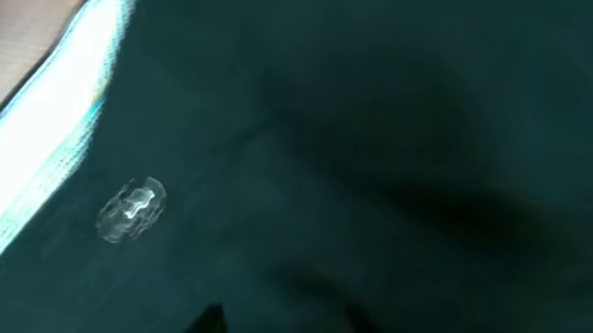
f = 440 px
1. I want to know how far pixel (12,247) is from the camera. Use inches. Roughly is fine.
6 inches
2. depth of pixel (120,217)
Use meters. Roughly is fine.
0.14 meters
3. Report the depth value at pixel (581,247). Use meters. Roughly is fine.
0.16 meters
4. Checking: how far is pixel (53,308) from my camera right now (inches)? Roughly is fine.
6 inches
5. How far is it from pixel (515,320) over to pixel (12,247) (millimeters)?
179 millimeters
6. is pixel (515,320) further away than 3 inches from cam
yes
